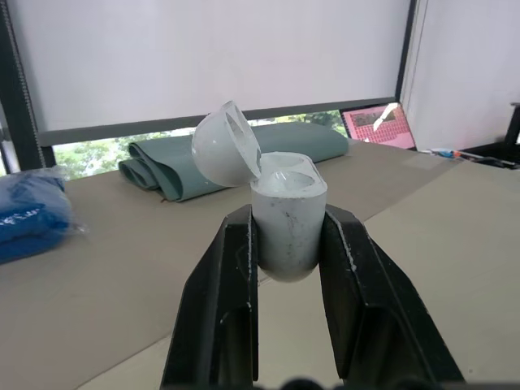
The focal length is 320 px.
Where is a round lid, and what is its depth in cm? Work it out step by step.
Location: (226, 152)
Edge pixels: (208, 115), (242, 184)
Size in the image = sqrt((242 - 208)^2 + (184 - 115)^2) = 77 px
True size: about 2.0 cm
Distance = focal length * true size / size in the image = 320 * 2.0 / 77 = 8.3 cm
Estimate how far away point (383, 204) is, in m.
0.42
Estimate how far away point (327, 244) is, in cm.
8.1
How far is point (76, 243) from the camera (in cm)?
31.9
